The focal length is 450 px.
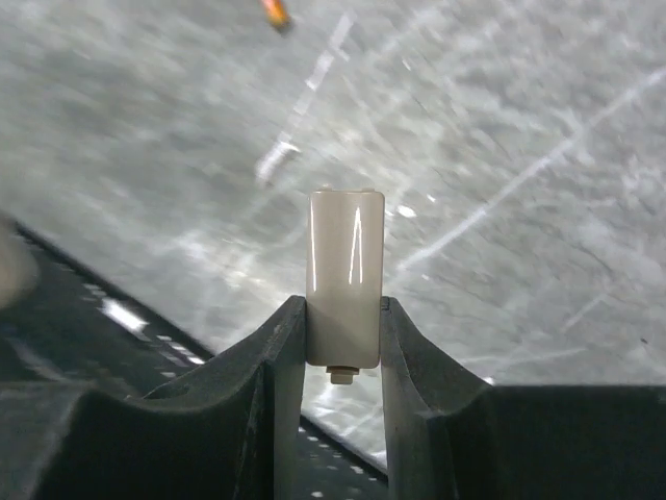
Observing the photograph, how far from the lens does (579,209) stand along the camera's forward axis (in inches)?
9.14

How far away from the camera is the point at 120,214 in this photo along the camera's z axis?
29.8cm

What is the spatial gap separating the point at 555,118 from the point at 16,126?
34.2 cm

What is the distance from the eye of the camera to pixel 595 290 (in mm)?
232

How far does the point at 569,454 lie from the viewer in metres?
0.029

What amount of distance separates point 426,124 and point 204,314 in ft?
0.576

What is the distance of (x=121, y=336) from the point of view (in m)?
0.300

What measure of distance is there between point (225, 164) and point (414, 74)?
0.124 metres

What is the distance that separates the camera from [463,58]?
0.243m

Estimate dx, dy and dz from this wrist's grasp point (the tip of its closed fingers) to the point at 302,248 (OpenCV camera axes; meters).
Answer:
(-0.021, -0.019, 0.120)

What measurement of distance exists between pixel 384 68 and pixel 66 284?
0.810 ft

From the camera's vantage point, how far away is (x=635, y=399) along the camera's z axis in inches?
1.22

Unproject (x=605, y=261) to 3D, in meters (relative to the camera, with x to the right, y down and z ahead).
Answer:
(0.144, 0.006, 0.230)

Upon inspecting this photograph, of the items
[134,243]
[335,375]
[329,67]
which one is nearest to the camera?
[335,375]

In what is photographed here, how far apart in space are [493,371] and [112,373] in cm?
23.9

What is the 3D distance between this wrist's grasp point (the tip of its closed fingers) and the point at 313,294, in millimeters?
11

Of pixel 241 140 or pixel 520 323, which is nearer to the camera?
pixel 520 323

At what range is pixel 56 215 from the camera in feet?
1.015

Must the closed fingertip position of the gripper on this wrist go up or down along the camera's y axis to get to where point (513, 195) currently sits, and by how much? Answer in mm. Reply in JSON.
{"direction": "up", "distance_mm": 48}

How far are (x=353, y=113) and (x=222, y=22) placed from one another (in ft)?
0.328

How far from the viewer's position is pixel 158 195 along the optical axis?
291mm

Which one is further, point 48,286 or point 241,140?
point 48,286

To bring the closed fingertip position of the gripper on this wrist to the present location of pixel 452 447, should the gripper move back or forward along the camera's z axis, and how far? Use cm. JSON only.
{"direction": "back", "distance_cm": 10.7}

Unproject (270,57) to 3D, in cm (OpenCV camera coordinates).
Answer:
(-3.7, -11.4, 27.0)

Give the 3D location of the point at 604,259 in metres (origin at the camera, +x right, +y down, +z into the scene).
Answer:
(0.144, 0.005, 0.230)

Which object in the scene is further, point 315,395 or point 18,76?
point 18,76

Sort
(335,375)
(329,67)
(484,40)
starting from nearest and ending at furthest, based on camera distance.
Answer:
1. (335,375)
2. (484,40)
3. (329,67)
